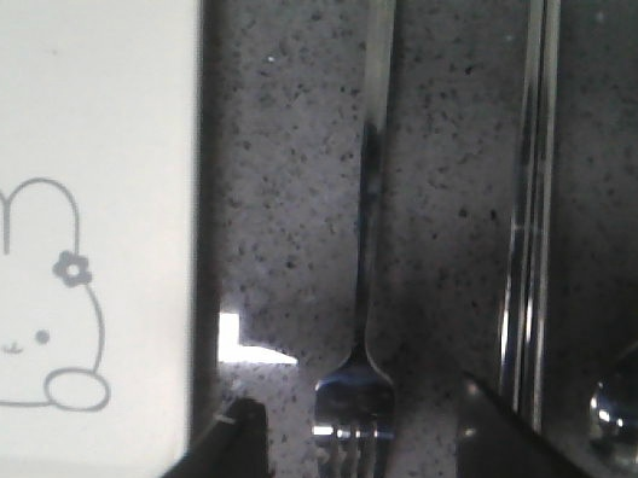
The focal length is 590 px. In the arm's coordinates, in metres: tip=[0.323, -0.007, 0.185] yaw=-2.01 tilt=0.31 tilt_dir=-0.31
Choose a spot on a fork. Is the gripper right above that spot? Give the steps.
Fork: at (353, 433)
Where the gripper would land: (376, 370)
Offset right in the picture ≈ -0.008 m
Offset up in the picture ≈ -0.019 m
Picture right, in the arm's axes = (cos(yaw), sin(yaw)) = (cos(-2.01), sin(-2.01)) = (-0.425, -0.905)
Picture up, in the arm's axes = (-sin(yaw), cos(yaw)) = (0.905, -0.425)
Move = offset right · picture right + offset up · picture up = -0.008 · (-0.425, -0.905) + (-0.019) · (0.905, -0.425) = (-0.014, 0.015) m
Target = tip + move = (0.323, -0.007) + (-0.014, 0.015) = (0.309, 0.008) m
Length of the move = √((-0.014)² + 0.015²) = 0.021 m
Lined up (within 0.02 m)? 0.021 ≥ 0.02, so no
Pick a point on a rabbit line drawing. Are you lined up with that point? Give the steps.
Rabbit line drawing: at (36, 313)
Where the gripper would land: (376, 370)
Offset right in the picture ≈ -0.106 m
Offset up in the picture ≈ 0.019 m
Picture right, in the arm's axes = (cos(yaw), sin(yaw)) = (cos(-2.01), sin(-2.01)) = (-0.425, -0.905)
Picture up, in the arm's axes = (-sin(yaw), cos(yaw)) = (0.905, -0.425)
Move = offset right · picture right + offset up · picture up = -0.106 · (-0.425, -0.905) + 0.019 · (0.905, -0.425) = (0.062, 0.088) m
Target = tip + move = (0.323, -0.007) + (0.062, 0.088) = (0.385, 0.081) m
Length of the move = √(0.062² + 0.088²) = 0.108 m
Lined up (within 0.02 m)? 0.108 ≥ 0.02, so no
